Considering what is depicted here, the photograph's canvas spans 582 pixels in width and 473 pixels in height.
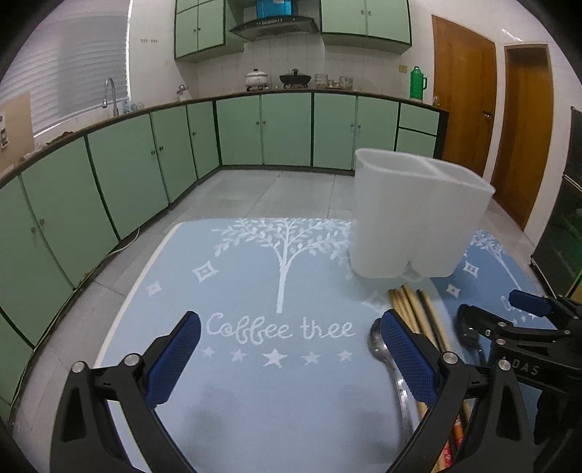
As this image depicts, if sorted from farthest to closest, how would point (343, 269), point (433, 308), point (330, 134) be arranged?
point (330, 134) > point (343, 269) > point (433, 308)

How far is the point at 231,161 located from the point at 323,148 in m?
0.923

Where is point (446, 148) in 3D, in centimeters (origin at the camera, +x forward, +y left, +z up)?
(190.5, -176.5, 112.6)

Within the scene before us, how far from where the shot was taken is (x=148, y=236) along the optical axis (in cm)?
120.5

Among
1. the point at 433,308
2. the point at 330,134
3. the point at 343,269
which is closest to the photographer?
the point at 433,308

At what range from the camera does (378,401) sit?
0.420ft

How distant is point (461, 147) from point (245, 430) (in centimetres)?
292.6

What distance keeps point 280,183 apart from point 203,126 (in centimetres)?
90.5

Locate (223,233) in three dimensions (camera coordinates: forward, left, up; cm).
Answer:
(29.8, 9.3, 1.9)

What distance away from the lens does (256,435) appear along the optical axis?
4.38 inches

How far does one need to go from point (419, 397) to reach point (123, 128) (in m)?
1.503

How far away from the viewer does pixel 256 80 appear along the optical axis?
5.517 ft

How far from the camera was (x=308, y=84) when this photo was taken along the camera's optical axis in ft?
5.644

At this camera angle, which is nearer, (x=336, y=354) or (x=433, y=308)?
(x=336, y=354)

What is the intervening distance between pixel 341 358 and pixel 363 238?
0.366 ft

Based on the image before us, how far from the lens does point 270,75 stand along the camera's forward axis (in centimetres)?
188.5

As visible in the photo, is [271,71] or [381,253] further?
[271,71]

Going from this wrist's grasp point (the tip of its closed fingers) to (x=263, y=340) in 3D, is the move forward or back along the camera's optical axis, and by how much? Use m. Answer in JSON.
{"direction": "forward", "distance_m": 0.045}

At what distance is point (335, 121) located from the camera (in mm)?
1634

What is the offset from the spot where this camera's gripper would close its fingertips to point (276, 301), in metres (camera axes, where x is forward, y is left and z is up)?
(0.078, 0.014, -0.017)

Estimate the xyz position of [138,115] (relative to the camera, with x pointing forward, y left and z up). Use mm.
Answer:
(943, 930, 805)

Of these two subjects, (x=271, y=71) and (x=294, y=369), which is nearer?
(x=294, y=369)

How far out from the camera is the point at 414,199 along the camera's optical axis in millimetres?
164

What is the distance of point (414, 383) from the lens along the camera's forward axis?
6.7 centimetres

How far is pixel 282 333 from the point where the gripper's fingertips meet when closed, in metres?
0.065

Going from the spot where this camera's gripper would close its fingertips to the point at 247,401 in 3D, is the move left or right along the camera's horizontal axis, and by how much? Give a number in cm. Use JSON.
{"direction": "left", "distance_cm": 3.1}

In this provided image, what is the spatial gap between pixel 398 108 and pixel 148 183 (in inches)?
77.40
